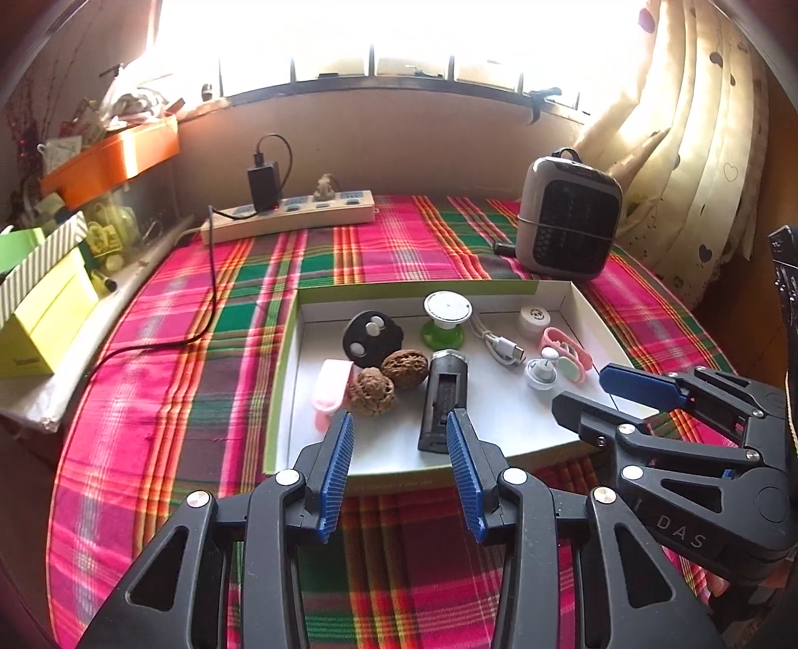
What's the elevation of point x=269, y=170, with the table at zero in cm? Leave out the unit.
8
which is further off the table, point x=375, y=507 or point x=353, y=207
point x=353, y=207
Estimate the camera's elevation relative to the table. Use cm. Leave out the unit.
17
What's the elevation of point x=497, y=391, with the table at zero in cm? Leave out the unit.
0
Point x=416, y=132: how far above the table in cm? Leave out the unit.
11
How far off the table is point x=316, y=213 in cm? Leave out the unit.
2
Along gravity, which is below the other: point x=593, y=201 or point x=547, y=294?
point x=547, y=294
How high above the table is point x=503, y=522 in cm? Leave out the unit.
9
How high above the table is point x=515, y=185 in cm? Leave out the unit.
3
